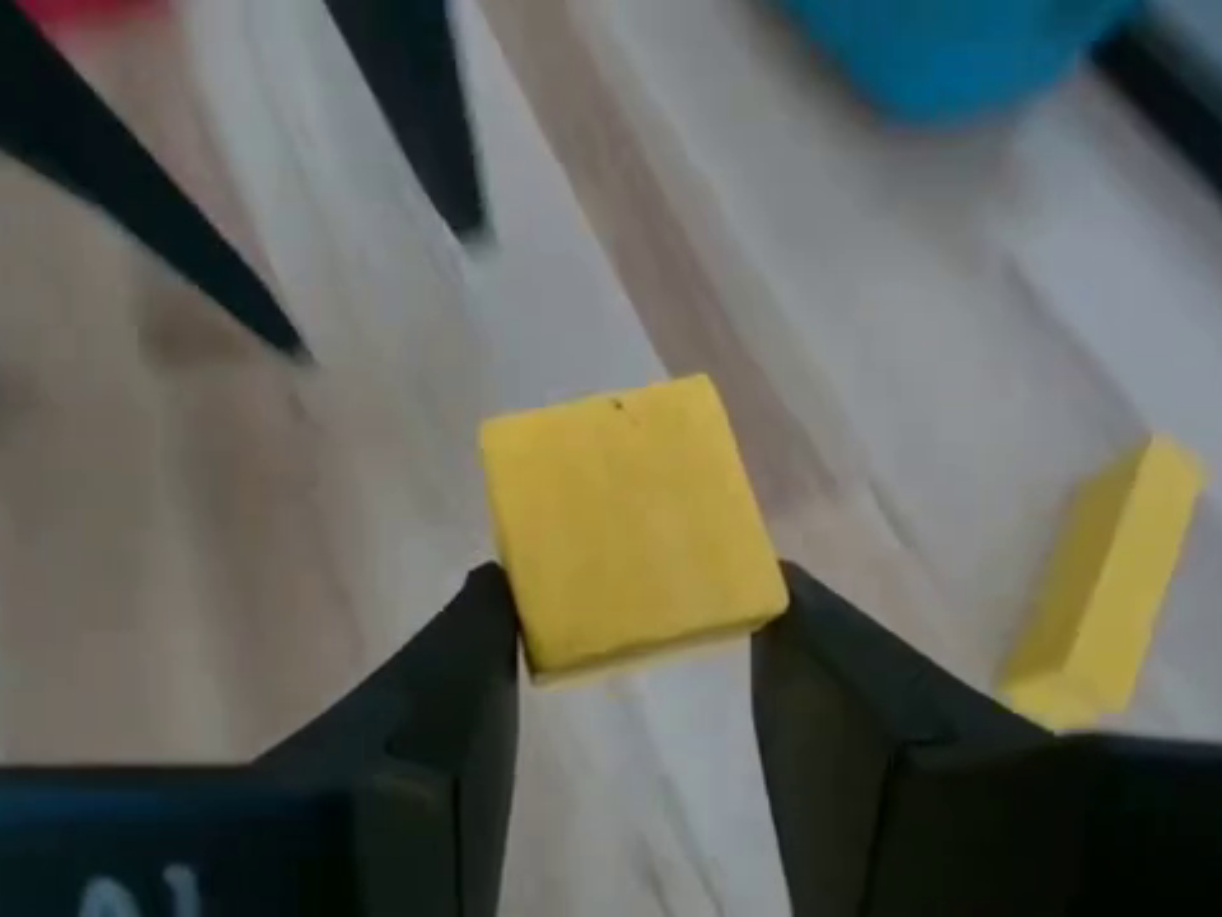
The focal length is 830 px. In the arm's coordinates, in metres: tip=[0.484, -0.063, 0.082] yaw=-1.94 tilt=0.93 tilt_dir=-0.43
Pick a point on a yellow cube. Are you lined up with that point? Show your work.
Yellow cube: at (627, 520)
Where the gripper would land if lowered vertically: (616, 601)
Error right in the image ≈ -0.001 m
Error up in the image ≈ 0.003 m
Image right, in the arm's axes = (cos(yaw), sin(yaw)) = (cos(-1.94), sin(-1.94)) = (-0.361, -0.933)
Image up, in the arm's axes = (-sin(yaw), cos(yaw)) = (0.933, -0.361)
Move = error right × image right + error up × image up = -0.001 × (-0.361, -0.933) + 0.003 × (0.933, -0.361) = (0.003, 0.000) m
New position = tip + move = (0.484, -0.063) + (0.003, 0.000) = (0.487, -0.063) m
Distance to move = √(0.003² + 0.000²) = 0.003 m
Lined up (within 0.02 m)? 0.003 < 0.02, so yes
